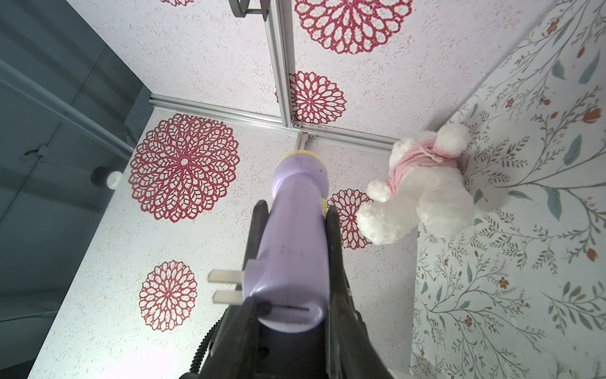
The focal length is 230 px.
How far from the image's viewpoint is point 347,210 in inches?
27.36

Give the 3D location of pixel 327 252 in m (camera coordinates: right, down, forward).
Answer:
(0.012, 0.030, 0.117)

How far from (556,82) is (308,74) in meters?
0.428

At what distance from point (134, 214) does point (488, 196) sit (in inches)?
35.49

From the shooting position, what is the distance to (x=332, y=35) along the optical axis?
0.451m

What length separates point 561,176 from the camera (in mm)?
260

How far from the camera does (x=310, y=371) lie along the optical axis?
4.32 inches

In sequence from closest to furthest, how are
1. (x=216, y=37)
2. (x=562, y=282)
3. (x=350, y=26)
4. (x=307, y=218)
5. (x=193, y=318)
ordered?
(x=307, y=218) → (x=562, y=282) → (x=350, y=26) → (x=216, y=37) → (x=193, y=318)

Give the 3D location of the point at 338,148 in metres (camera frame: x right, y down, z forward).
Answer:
(0.119, -0.128, 0.753)

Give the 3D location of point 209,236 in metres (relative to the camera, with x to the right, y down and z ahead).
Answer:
(-0.284, 0.133, 0.679)

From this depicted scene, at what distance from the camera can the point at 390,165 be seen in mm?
559

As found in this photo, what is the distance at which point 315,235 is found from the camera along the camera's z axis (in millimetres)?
116

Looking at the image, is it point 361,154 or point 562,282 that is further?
point 361,154

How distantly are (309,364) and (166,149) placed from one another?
2.756 feet

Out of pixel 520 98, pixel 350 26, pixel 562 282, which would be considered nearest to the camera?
pixel 562 282

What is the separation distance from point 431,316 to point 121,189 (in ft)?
3.049

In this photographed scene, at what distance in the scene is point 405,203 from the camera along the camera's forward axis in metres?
0.420

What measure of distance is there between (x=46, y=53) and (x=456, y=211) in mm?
3243

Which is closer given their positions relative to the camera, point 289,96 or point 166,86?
point 289,96

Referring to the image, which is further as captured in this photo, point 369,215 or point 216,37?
point 216,37

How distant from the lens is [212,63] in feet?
1.933

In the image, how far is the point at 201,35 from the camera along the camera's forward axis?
1.688 ft

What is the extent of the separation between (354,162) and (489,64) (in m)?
0.383
